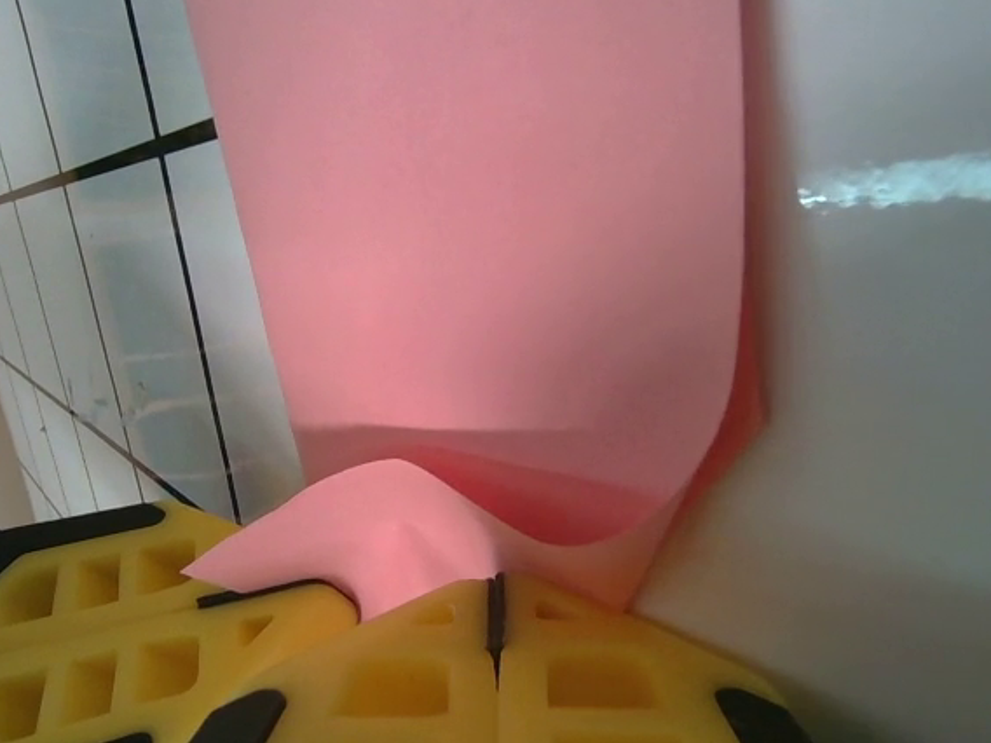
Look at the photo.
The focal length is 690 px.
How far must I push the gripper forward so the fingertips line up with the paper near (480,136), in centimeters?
1.2 centimeters

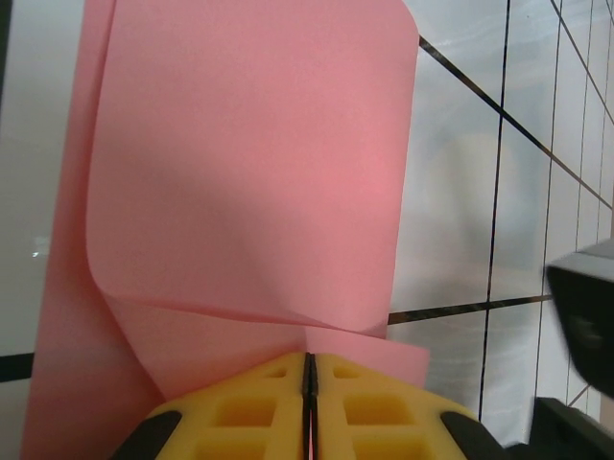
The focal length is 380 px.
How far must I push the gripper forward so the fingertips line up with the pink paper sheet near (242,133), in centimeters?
1.6 centimeters

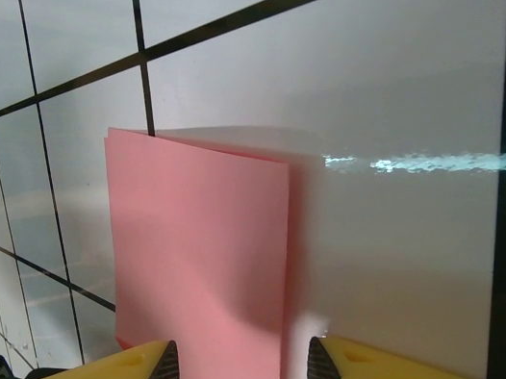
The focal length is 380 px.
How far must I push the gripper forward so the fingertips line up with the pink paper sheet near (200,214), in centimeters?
3.7 centimeters

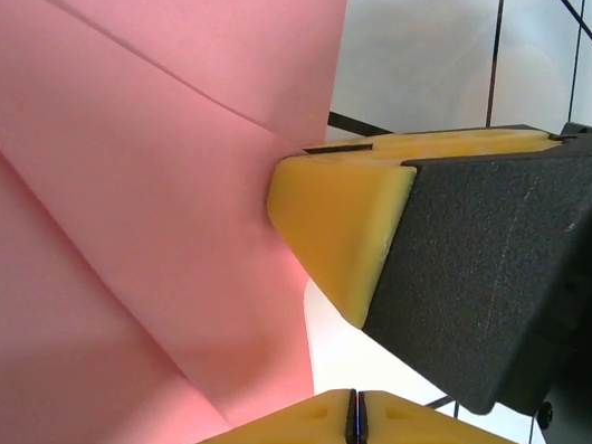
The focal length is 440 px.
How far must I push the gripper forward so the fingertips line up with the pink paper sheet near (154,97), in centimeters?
2.4 centimeters

